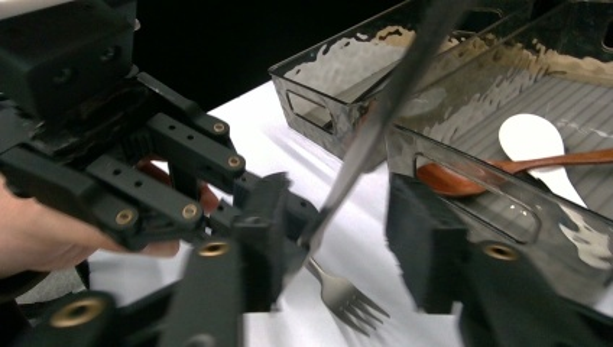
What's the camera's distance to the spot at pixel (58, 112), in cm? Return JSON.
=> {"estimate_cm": 12.8}
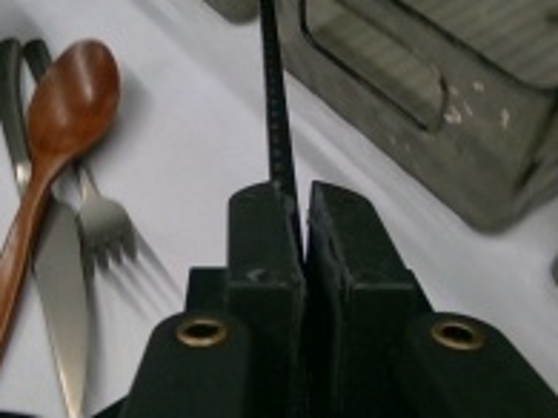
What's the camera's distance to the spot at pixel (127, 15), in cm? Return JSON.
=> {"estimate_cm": 35.3}
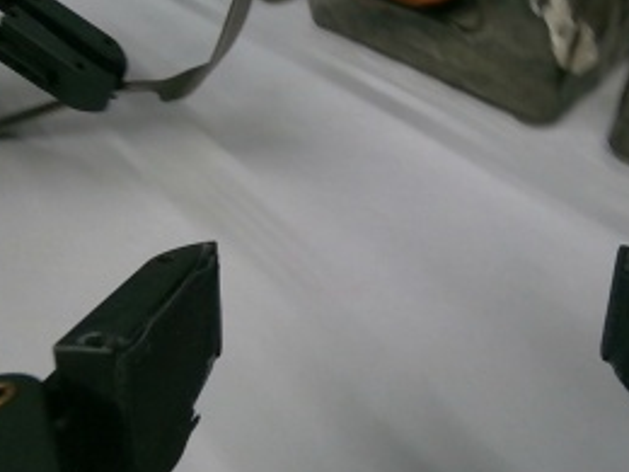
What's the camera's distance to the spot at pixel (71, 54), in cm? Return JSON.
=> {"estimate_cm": 22.0}
